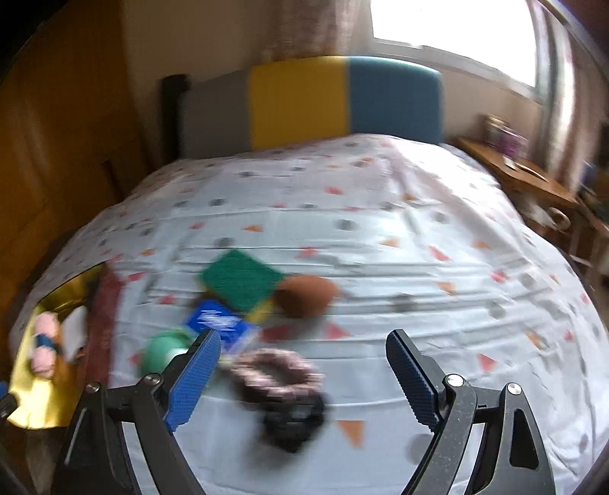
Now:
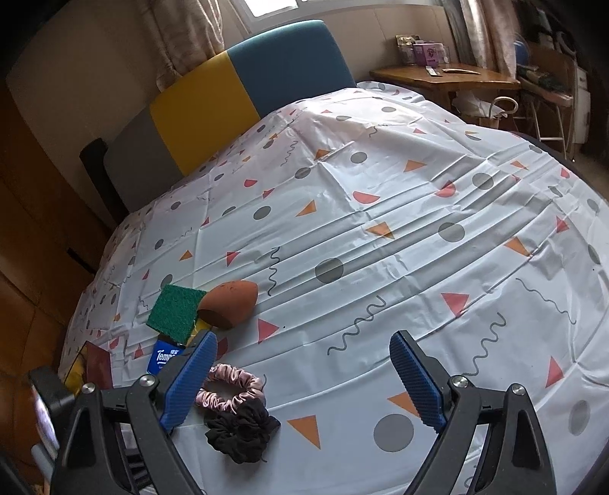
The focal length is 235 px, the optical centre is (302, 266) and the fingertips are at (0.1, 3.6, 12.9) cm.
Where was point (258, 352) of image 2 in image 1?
[323, 349]
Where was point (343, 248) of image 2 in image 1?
[416, 289]
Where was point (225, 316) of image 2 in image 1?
[302, 306]
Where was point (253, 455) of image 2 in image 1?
[292, 445]
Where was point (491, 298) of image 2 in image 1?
[509, 370]
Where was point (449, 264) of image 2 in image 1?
[488, 333]
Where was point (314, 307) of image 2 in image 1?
[385, 328]
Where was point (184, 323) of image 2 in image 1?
[248, 295]
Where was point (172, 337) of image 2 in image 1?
[230, 303]
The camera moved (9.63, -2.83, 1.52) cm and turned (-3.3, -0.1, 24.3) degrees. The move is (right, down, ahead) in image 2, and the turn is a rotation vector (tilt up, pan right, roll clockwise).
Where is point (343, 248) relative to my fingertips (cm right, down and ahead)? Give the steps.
Match in image 1: (416, 289)
Lens distortion: too large to triangulate
Depth by eye ≈ 25.7 cm
Right of the camera = (x - centre x) * depth / focal length = (343 - 302) * 25.7 / 235 = 4.5 cm
Down from the camera = (y - centre y) * depth / focal length = (248 - 266) * 25.7 / 235 = -2.0 cm
From the fingertips = (right, down, depth) - fingertips = (4.5, -2.0, 25.7) - (0.1, 3.6, 12.9) = (4.4, -5.6, 12.8) cm
Between the fingers? no
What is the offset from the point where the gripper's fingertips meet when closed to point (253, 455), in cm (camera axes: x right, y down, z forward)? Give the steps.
Match in image 1: (292, 445)
Lens distortion: too large to triangulate
Depth by eye ≈ 13.9 cm
Right of the camera ≈ -3.9 cm
Down from the camera ≈ 15.2 cm
From the fingertips = (right, down, depth) - fingertips = (-3.9, 15.2, 13.9) - (0.1, 3.6, 12.9) = (-4.0, 11.6, 1.0) cm
Between the fingers? no
